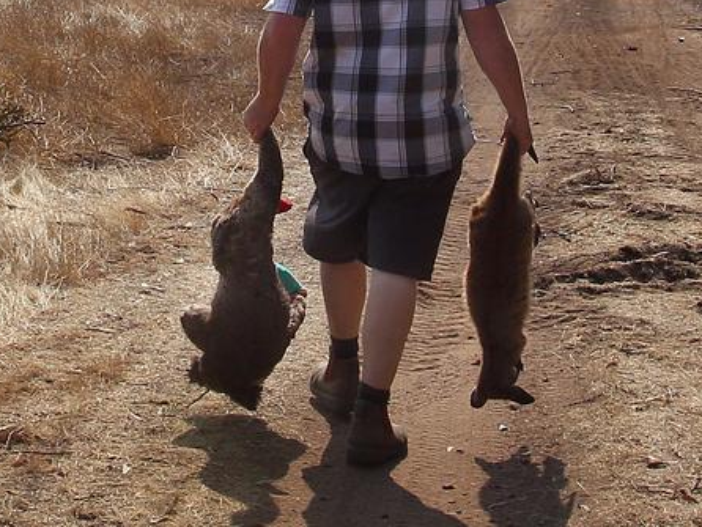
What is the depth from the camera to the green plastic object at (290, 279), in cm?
512.1
